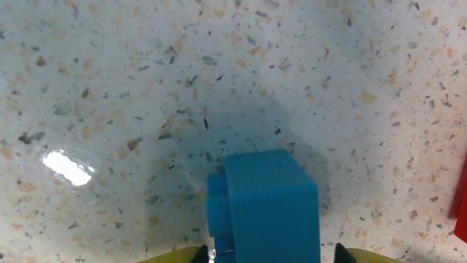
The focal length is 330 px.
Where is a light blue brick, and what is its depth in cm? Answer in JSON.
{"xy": [269, 221], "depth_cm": 6.9}
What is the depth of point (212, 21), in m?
0.087
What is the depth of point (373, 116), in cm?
10.2
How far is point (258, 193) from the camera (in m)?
0.069
